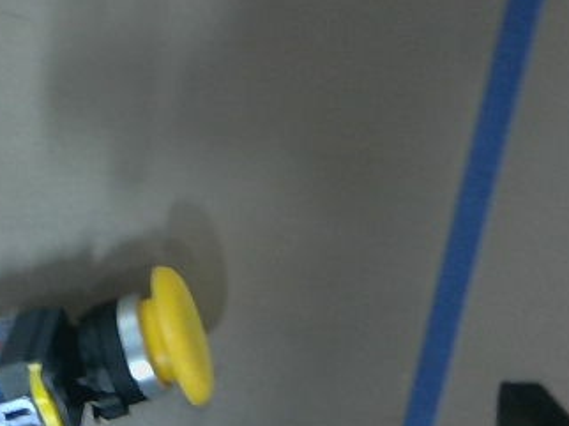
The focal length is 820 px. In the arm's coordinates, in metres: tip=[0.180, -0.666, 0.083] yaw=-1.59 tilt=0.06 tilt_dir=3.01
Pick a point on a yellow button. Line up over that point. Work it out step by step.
Yellow button: pixel (80, 366)
Going straight down, the gripper lands at: (221, 246)
Offset right in the picture: about -0.041 m
Offset up in the picture: about -0.024 m
Picture right, in the arm's axes = (cos(yaw), sin(yaw)) = (cos(-1.59), sin(-1.59)) = (-0.019, -1.000)
Picture up, in the arm's axes = (-sin(yaw), cos(yaw)) = (1.000, -0.019)
Move = offset right * picture right + offset up * picture up = -0.041 * (-0.019, -1.000) + (-0.024) * (1.000, -0.019) = (-0.023, 0.041) m
Goal = tip + move = (0.180, -0.666) + (-0.023, 0.041) = (0.157, -0.625) m
Length of the move = sqrt((-0.023)^2 + 0.041^2) = 0.047 m
Lined up already (within 0.02 m)? 0.047 >= 0.02, so no
